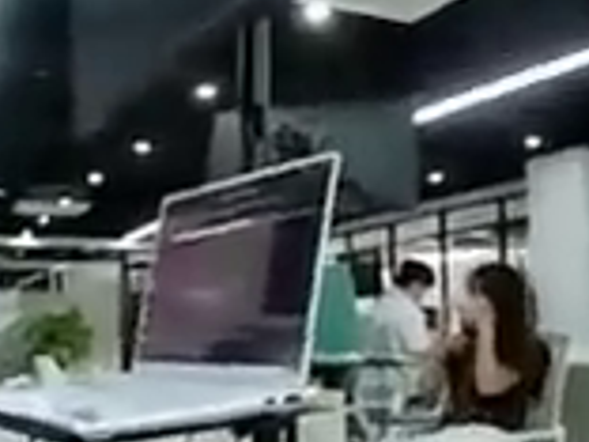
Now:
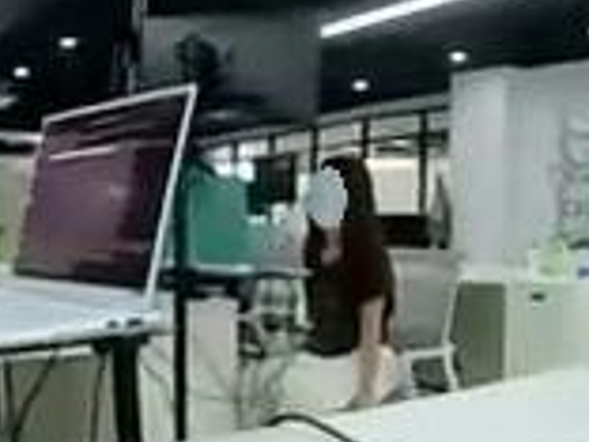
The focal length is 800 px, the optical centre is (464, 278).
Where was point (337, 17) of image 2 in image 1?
[427, 102]
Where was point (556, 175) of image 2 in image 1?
out of view
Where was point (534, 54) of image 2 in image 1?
out of view
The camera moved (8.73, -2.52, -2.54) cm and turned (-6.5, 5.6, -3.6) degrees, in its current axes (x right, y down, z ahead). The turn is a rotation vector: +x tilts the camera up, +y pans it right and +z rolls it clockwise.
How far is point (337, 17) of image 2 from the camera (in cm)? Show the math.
Same point in image 1: (427, 102)
Lens distortion: too large to triangulate
Depth by eye ≈ 533.5 cm
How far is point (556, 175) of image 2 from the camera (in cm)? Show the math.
Same point in image 1: out of view, so can't triangulate
Depth by eye ≈ 596.0 cm
